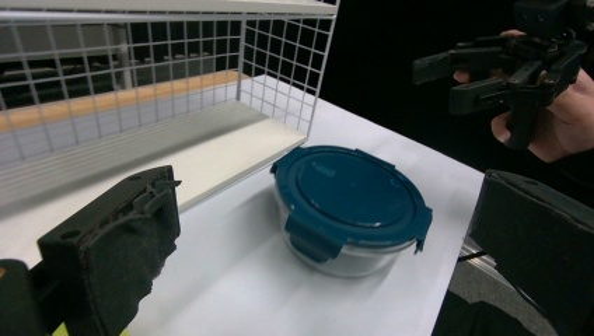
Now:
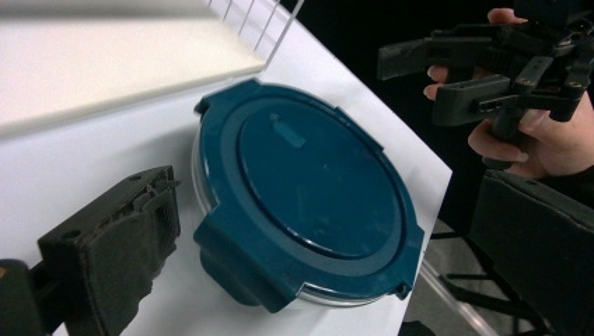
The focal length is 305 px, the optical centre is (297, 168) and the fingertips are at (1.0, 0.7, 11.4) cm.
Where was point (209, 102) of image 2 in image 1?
[277, 165]
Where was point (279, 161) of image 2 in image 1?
[322, 185]
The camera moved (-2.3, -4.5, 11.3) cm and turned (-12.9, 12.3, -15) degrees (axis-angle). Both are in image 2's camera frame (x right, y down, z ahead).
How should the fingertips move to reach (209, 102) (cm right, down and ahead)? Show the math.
In image 1: (277, 165)
Lens distortion: small
With the camera's turn undone = (277, 165) rotated by (12.9, -12.3, 15) degrees = (219, 80)
Shift in y = 80 - 102 = -22 px
Pixels from centre = 80 - 168 = -88 px
Depth = (focal length * move down - pixels from centre * move ahead) / shift = (305 * (-4.5) - (-88) * 11.3) / (-22) = (-1372.5 - (-994.4)) / (-22) = -378.1 / (-22) = 17.2 cm
Right of the camera = (x - centre x) * depth / focal length = (209 - 297) * 17.2 / 305 = -5.0 cm
Down from the camera = (y - centre y) * depth / focal length = (102 - 168) * 17.2 / 305 = -3.7 cm
From the fingertips = (right, down, depth) - fingertips = (-5.0, -3.7, 17.2) - (1.0, 0.7, 11.4) = (-6.0, -4.4, 5.8) cm
If I closed now, would that point be between the fingertips? no
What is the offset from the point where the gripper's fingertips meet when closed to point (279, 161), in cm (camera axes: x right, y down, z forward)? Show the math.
In image 1: (322, 185)
Lens distortion: small
With the camera's turn undone = (322, 185) rotated by (12.9, -12.3, 15) degrees = (260, 114)
Shift in y = 114 - 161 = -47 px
Pixels from centre = 114 - 168 = -54 px
Depth = (focal length * move down - pixels from centre * move ahead) / shift = (305 * (-4.5) - (-54) * 11.3) / (-47) = (-1372.5 - (-610.2)) / (-47) = -762.3 / (-47) = 16.2 cm
Right of the camera = (x - centre x) * depth / focal length = (279 - 297) * 16.2 / 305 = -1.0 cm
Down from the camera = (y - centre y) * depth / focal length = (161 - 168) * 16.2 / 305 = -0.4 cm
From the fingertips = (right, down, depth) - fingertips = (-1.0, -0.4, 16.2) - (1.0, 0.7, 11.4) = (-2.0, -1.1, 4.8) cm
If I closed now, would that point be between the fingertips? no
